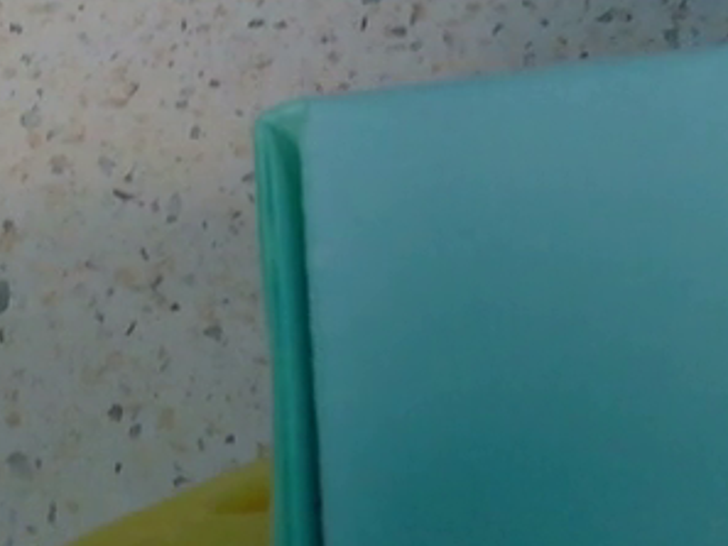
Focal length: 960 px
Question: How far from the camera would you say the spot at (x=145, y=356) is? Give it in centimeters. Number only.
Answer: 15.8

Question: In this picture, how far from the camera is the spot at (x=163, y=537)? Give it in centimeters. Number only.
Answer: 7.4

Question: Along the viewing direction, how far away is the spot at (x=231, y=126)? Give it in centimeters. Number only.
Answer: 16.9

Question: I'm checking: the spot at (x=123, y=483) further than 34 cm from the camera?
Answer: Nope.

